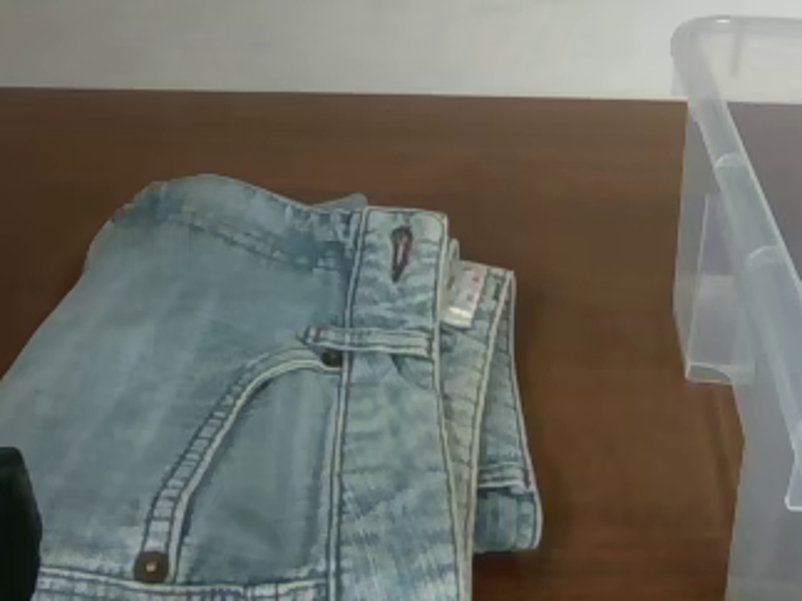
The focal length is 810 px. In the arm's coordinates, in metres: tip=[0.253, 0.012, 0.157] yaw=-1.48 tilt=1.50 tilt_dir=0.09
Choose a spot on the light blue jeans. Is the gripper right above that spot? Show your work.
Light blue jeans: pixel (252, 411)
Where the gripper would land: below the image
Offset right in the image ≈ -0.065 m
Offset up in the image ≈ 0.153 m
Image right, in the arm's axes = (cos(yaw), sin(yaw)) = (cos(-1.48), sin(-1.48)) = (0.091, -0.996)
Image up, in the arm's axes = (-sin(yaw), cos(yaw)) = (0.996, 0.091)
Move = offset right × image right + offset up × image up = -0.065 × (0.091, -0.996) + 0.153 × (0.996, 0.091) = (0.146, 0.079) m
Target = tip + move = (0.253, 0.012) + (0.146, 0.079) = (0.399, 0.091) m
Length of the move = √(0.146² + 0.079²) = 0.166 m
Lined up (within 0.02 m)? 0.166 ≥ 0.02, so no
